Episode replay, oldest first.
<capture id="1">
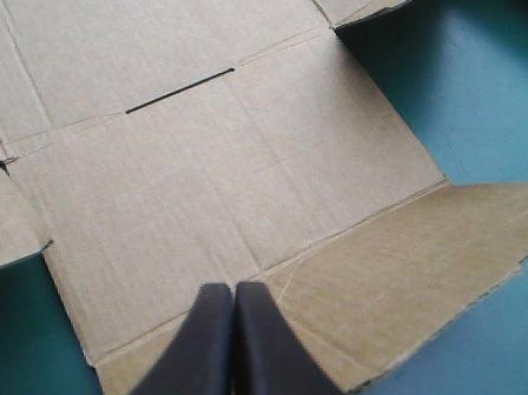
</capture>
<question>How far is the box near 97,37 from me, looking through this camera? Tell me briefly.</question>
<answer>Maybe 292 mm.</answer>
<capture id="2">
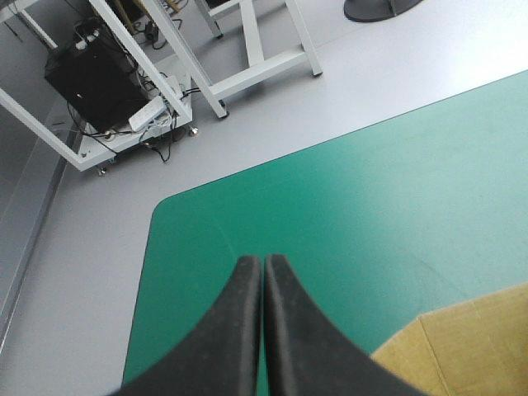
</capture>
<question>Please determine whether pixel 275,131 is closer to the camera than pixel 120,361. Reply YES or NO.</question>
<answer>NO</answer>
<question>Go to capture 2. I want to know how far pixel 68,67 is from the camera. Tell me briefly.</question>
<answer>2126 mm or so.</answer>
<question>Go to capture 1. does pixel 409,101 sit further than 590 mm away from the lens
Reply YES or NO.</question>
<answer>NO</answer>
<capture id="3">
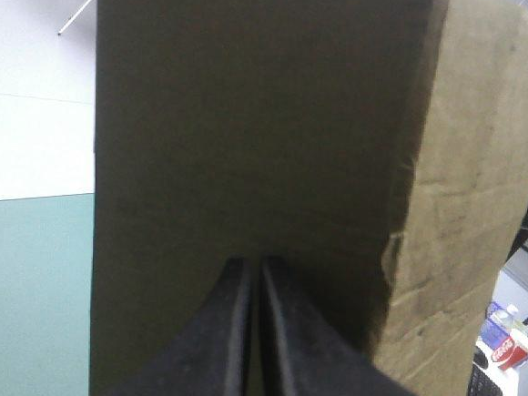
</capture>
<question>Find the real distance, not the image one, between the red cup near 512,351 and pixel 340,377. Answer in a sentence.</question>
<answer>The distance is about 1442 mm.</answer>
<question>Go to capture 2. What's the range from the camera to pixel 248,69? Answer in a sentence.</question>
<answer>I'd estimate 2277 mm.</answer>
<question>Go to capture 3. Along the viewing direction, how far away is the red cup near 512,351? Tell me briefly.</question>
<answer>About 1285 mm from the camera.</answer>
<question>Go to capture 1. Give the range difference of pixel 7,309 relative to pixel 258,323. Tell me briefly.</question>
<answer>Around 133 mm deeper.</answer>
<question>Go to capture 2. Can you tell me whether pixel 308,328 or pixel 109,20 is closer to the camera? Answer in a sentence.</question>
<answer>Pixel 308,328 is closer to the camera.</answer>
